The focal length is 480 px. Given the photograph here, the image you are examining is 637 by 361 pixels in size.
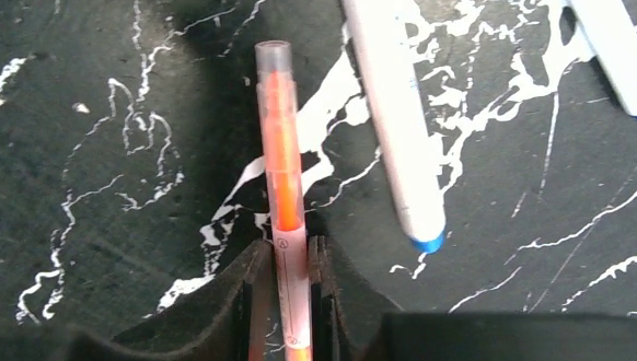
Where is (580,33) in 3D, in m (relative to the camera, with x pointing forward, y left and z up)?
(0.127, -0.070, 0.039)

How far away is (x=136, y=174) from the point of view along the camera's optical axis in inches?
5.30

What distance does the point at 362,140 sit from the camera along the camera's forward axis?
0.136 metres

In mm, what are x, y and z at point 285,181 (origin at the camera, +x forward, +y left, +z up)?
(130, 9, 0)

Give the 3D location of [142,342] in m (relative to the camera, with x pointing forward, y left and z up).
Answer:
(0.068, 0.026, -0.024)

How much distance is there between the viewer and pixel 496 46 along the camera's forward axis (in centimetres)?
12.6

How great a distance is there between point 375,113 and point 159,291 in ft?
0.299

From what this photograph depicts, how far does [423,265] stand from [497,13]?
3.19 inches

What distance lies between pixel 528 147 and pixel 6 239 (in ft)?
0.522

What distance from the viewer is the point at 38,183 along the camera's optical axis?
0.437 ft

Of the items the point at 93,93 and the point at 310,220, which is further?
the point at 310,220

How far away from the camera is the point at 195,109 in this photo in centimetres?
12.7

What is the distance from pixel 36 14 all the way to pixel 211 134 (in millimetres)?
50

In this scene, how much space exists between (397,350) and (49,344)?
2.8 cm

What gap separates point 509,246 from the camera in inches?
6.26

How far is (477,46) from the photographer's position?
12.6cm

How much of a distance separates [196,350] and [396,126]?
0.273 feet

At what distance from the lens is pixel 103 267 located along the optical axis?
0.149 meters

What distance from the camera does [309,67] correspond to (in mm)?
125

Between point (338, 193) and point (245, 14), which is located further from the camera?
point (338, 193)

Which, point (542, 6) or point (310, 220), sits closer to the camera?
point (542, 6)
